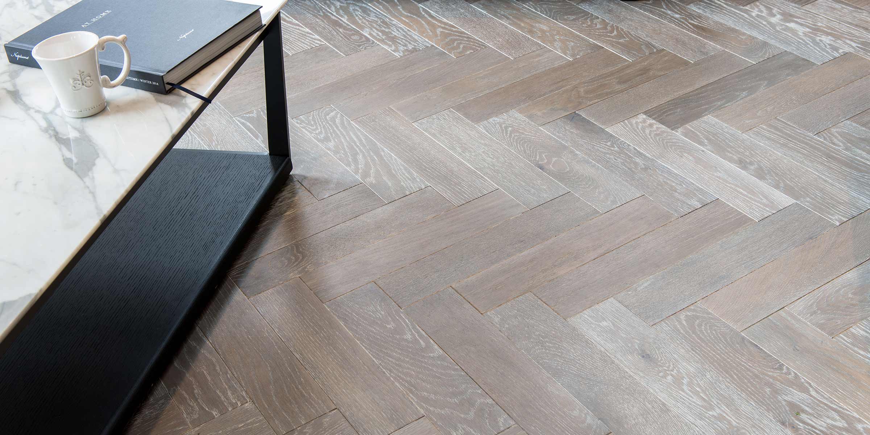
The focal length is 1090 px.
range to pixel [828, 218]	172 centimetres.
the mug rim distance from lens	132 centimetres.
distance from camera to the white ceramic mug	127 centimetres.
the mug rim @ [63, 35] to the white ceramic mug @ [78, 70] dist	9 centimetres.
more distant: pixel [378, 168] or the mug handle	Pixel [378, 168].
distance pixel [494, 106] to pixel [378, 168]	30 centimetres.
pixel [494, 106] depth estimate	202 centimetres.
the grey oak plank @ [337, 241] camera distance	168 centimetres.
